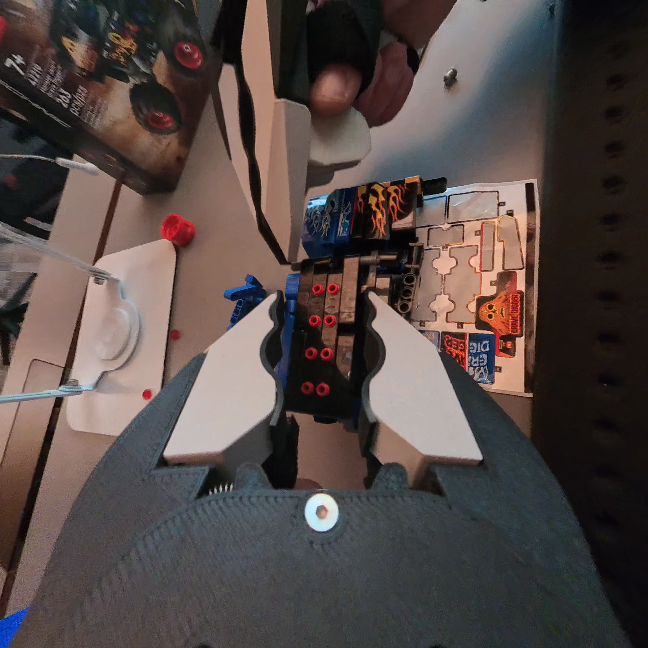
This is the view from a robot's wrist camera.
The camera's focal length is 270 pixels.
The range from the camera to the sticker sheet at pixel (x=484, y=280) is 184 millimetres.
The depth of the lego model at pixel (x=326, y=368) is 124 millimetres.
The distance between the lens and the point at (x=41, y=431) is 363 millimetres.
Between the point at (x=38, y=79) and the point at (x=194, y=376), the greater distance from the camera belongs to the point at (x=38, y=79).
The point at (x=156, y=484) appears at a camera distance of 57 millimetres.
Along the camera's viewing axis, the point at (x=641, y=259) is 138 millimetres out.
